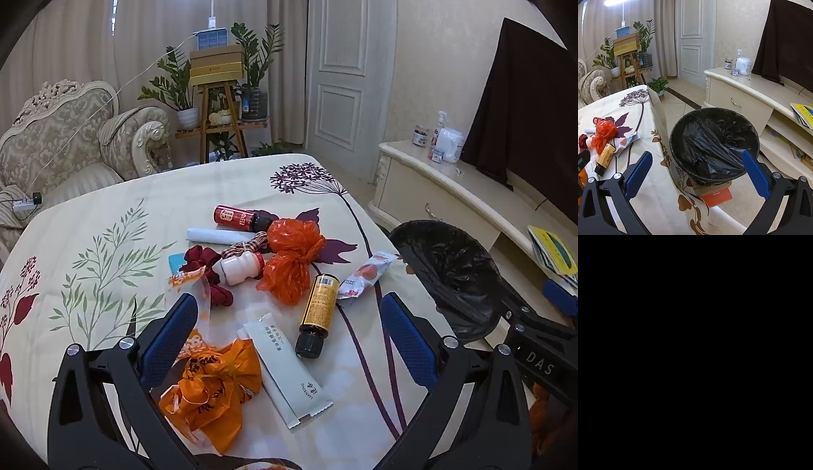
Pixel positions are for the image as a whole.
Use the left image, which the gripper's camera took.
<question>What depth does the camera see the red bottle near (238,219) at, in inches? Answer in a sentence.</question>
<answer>The red bottle near (238,219) appears at a camera distance of 10.0 inches.</answer>
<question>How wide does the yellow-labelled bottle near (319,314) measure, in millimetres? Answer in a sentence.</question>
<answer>From the image, the width of the yellow-labelled bottle near (319,314) is estimated at 21 millimetres.</answer>
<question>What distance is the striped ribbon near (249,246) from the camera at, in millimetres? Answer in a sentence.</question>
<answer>The striped ribbon near (249,246) lies at roughly 228 millimetres from the camera.</answer>
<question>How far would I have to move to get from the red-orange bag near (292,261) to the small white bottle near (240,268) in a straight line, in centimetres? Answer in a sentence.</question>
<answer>The real-world distance between the red-orange bag near (292,261) and the small white bottle near (240,268) is approximately 4.8 centimetres.</answer>
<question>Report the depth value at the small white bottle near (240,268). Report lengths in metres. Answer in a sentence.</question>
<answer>Looking through the camera, the small white bottle near (240,268) is about 0.198 metres away.</answer>
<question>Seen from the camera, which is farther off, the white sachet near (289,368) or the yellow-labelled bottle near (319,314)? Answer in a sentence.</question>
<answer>Of the white sachet near (289,368) and the yellow-labelled bottle near (319,314), the camera is farther from the yellow-labelled bottle.</answer>
